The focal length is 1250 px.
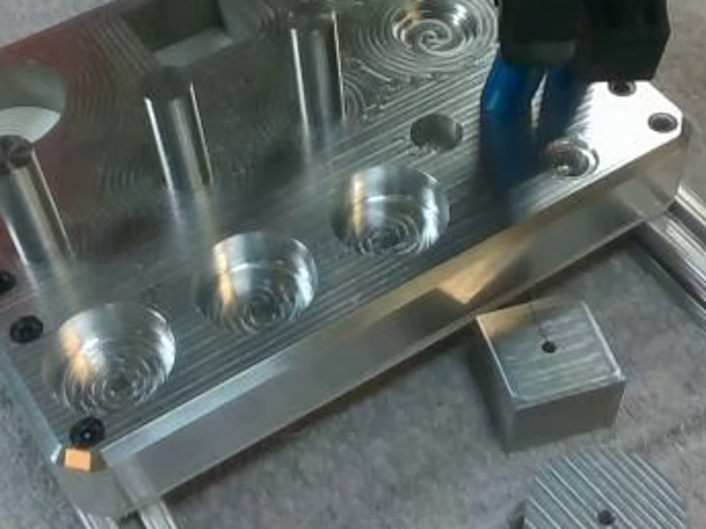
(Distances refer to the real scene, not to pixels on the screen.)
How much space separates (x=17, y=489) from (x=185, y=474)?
0.069m

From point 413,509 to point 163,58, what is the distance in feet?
0.686

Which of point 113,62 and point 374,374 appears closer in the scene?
point 374,374

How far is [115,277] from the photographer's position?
0.410 meters

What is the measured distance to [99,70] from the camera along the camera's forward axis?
1.545ft

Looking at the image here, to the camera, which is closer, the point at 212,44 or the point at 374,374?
the point at 374,374

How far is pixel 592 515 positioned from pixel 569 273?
116mm

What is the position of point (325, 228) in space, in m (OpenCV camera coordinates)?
(-0.009, -0.012, 0.419)

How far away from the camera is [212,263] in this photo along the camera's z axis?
0.412 m

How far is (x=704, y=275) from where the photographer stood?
0.442 meters

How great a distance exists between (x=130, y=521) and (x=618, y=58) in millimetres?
205

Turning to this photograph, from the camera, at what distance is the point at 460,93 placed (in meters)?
0.453

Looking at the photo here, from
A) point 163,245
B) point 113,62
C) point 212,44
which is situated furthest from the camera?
point 212,44

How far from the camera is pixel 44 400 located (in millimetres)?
383

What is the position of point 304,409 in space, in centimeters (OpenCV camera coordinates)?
(-1.6, 4.8, 41.2)

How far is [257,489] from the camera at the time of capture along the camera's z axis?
423mm

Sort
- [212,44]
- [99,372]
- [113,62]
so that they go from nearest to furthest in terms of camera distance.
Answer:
[99,372] < [113,62] < [212,44]

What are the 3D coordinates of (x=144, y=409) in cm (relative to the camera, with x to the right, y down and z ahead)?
(-6.3, 4.4, 38.0)

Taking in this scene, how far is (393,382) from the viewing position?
1.464 feet

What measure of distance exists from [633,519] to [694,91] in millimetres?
221

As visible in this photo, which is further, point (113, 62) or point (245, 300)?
point (113, 62)

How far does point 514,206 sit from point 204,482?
141mm

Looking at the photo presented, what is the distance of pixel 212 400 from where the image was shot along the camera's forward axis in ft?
1.259
